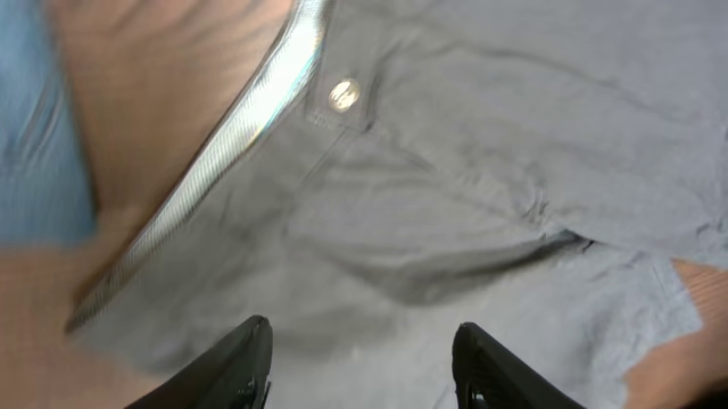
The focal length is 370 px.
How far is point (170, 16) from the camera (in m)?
0.203
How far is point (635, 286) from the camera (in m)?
0.396
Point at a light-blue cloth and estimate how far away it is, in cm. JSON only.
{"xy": [47, 200], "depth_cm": 18.5}
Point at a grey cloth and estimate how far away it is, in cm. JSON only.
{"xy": [491, 200], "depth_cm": 30.6}
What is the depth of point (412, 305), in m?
0.307
